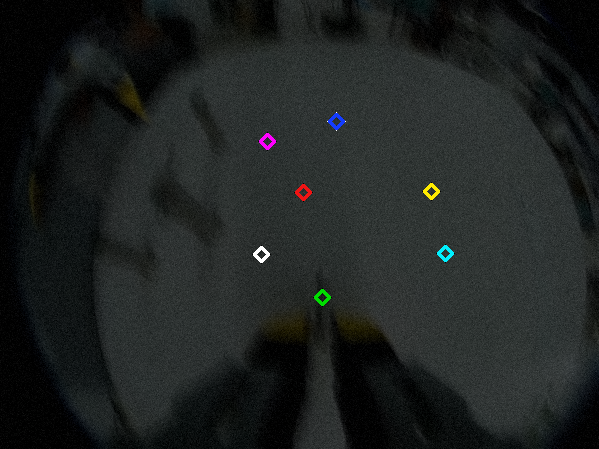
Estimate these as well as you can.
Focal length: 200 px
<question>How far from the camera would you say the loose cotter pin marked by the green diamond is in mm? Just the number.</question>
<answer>126</answer>
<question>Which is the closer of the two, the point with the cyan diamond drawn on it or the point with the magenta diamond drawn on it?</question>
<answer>point with the cyan diamond drawn on it</answer>
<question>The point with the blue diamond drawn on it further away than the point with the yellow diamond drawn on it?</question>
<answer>yes</answer>
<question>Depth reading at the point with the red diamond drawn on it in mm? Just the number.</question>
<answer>152</answer>
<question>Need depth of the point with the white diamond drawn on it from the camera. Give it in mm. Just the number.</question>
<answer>136</answer>
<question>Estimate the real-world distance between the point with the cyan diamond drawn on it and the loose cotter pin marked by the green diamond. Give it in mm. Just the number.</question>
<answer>106</answer>
